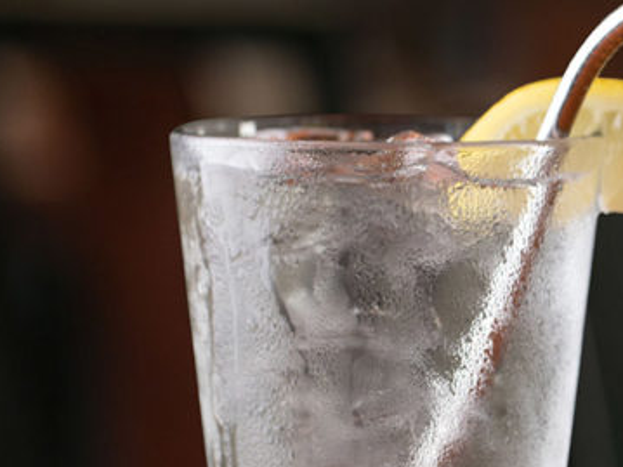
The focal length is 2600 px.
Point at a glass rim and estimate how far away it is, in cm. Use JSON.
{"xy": [351, 124], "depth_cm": 59.6}
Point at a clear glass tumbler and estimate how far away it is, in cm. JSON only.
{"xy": [380, 455], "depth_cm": 52.9}
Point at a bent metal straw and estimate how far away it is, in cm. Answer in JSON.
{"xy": [511, 299], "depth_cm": 53.5}
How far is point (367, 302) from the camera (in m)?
0.53
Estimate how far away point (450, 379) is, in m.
0.53
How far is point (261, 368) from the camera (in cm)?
53.7
